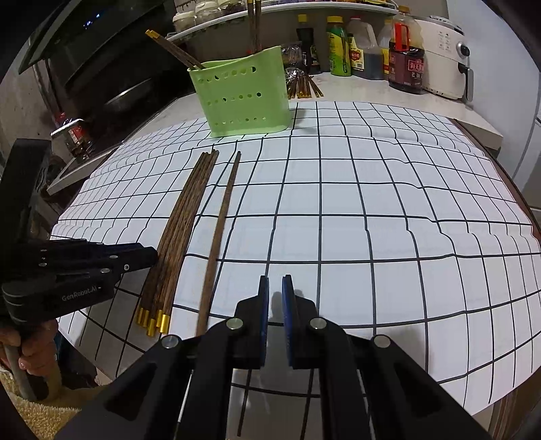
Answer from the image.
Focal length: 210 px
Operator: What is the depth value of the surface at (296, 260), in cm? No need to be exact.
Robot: 16 centimetres
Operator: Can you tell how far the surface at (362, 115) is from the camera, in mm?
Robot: 309 millimetres
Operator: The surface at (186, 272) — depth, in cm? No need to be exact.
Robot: 17 centimetres
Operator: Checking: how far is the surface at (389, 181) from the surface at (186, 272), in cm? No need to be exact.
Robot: 22 centimetres
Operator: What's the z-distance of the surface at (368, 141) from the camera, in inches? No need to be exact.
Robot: 10 inches
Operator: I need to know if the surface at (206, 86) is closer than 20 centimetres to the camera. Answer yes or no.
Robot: no
